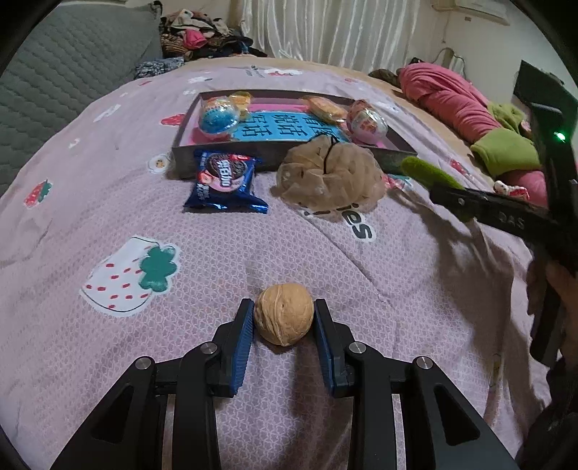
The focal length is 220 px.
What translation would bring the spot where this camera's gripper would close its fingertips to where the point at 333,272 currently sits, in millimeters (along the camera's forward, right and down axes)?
(16, 33, -18)

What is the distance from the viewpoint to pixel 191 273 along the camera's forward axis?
0.439 feet

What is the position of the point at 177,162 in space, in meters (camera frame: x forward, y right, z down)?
(0.199, -0.111, -0.087)

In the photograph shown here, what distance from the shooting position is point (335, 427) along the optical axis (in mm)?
82

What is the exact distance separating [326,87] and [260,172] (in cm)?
44.2

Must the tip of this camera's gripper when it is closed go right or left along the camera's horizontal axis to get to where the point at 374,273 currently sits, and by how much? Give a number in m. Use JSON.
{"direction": "right", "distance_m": 0.062}

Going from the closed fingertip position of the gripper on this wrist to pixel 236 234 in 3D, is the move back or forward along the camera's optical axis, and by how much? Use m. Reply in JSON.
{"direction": "forward", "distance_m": 0.031}

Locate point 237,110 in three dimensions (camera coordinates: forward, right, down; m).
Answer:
(0.242, -0.061, -0.176)

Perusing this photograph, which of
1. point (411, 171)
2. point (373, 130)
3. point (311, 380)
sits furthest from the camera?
point (373, 130)

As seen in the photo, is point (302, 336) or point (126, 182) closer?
point (302, 336)

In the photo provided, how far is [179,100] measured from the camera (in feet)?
1.135

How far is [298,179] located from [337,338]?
0.460 feet

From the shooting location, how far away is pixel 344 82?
60.2 cm

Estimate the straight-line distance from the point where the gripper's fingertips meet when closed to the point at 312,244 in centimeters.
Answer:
5.2

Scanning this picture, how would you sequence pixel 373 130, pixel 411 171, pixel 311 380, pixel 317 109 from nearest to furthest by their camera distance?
pixel 311 380
pixel 411 171
pixel 373 130
pixel 317 109

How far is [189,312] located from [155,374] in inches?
2.21

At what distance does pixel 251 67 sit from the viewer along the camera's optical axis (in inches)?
24.79

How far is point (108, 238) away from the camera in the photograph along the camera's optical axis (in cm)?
13.8

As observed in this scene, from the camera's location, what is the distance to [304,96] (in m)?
0.360

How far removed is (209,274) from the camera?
0.135 m

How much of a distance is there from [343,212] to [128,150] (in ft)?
0.921

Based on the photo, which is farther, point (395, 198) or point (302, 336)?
point (395, 198)

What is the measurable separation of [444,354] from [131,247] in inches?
9.03

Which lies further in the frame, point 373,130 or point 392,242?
point 373,130

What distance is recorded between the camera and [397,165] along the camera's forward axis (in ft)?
0.836

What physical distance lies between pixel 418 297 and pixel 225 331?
12.7cm

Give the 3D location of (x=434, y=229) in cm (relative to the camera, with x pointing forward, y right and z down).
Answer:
(18.4, 14.6, -1.8)
